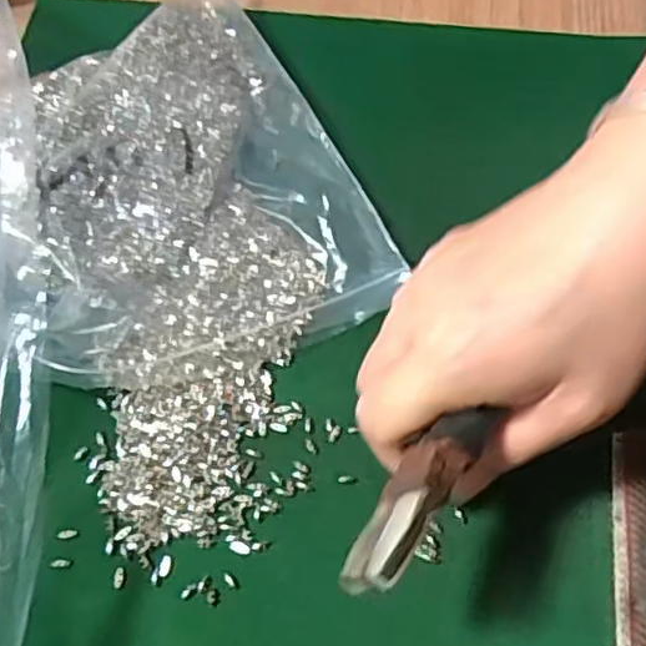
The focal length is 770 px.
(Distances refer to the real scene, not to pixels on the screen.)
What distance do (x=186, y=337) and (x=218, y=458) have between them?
4.9 centimetres

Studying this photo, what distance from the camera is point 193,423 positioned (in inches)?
11.14

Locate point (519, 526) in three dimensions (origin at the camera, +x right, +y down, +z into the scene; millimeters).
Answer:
(68, 71, 267)

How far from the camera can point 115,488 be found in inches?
10.90

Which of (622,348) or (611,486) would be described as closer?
(622,348)

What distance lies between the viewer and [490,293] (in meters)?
0.206

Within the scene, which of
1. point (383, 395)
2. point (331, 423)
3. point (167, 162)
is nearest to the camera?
point (383, 395)

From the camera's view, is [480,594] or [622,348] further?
[480,594]

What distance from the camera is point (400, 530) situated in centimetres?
19.7

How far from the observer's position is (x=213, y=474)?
0.279 m

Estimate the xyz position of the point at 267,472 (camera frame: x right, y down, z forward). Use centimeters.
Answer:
(-2.0, 5.4, 27.9)

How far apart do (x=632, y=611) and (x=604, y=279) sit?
4.70 inches

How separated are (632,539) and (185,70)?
262mm

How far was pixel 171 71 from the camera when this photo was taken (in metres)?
0.341

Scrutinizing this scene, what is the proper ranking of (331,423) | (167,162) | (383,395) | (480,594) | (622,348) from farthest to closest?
(167,162) → (331,423) → (480,594) → (383,395) → (622,348)

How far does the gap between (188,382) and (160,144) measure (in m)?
0.105

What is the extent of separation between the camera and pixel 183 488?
0.903ft

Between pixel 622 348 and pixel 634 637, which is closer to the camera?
pixel 622 348

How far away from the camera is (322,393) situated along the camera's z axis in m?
0.292

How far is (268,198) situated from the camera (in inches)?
12.93

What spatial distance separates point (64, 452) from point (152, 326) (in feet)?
0.189

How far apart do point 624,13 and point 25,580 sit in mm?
356

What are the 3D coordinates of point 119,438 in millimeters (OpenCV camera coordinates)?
(-76, 43, 287)
